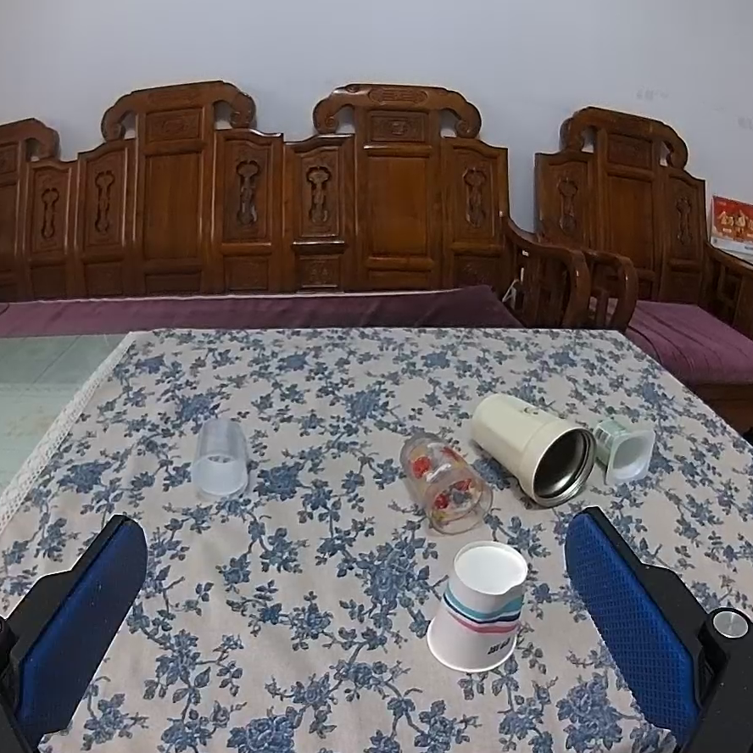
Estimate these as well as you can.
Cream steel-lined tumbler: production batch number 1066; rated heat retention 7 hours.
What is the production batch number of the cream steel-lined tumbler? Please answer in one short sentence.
The production batch number of the cream steel-lined tumbler is 1066.

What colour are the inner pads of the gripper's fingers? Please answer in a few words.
Dark blue

Compare the depth of the carved wooden sofa at (275, 234) and the striped paper cup at (479, 606). Which is farther? Format: JSON
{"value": "carved wooden sofa"}

What's the frosted plastic cup at (219, 458)'s width? Give it in m. Format: JSON
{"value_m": 0.056}

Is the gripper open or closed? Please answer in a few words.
It is open

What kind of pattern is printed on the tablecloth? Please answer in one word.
Floral

Work out how far the small green-and-white cup at (625, 446) is from the camera's viewpoint. Give it in m. Format: JSON
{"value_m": 0.539}

